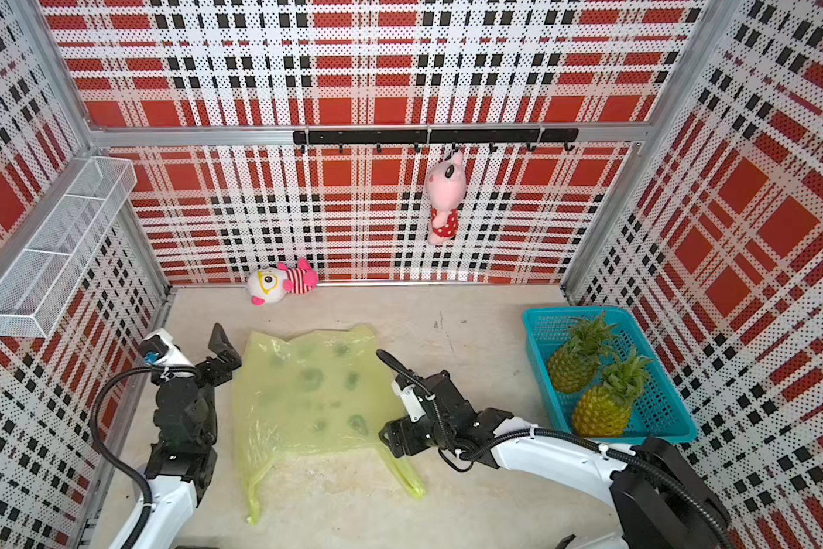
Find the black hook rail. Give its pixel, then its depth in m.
(377, 139), 0.899 m
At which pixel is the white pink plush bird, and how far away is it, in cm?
(266, 286), 114.2 cm
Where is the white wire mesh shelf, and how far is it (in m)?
(28, 297), 0.702 m
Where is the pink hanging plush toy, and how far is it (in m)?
(444, 183), 0.923 m
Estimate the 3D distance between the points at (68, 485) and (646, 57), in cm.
140.4
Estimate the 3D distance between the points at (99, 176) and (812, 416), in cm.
132.9
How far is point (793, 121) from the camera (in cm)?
64.4
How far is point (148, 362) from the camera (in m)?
0.63
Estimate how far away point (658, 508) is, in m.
0.44
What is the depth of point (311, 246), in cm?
119.7
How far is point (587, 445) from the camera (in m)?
0.52
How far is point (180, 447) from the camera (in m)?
0.63
